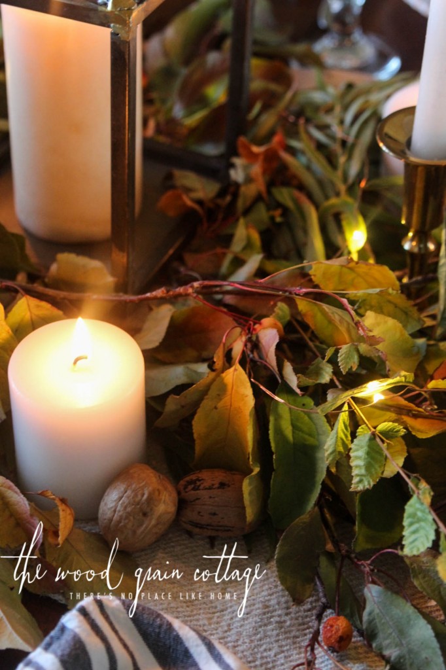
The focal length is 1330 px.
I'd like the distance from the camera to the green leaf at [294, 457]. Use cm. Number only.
67.2
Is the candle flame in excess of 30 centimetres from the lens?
Yes
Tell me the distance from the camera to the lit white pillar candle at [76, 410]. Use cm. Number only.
66.0
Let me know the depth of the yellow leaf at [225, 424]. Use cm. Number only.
68.5
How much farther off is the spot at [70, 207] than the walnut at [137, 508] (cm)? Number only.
14.5
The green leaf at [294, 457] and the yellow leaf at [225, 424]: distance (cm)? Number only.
4.0
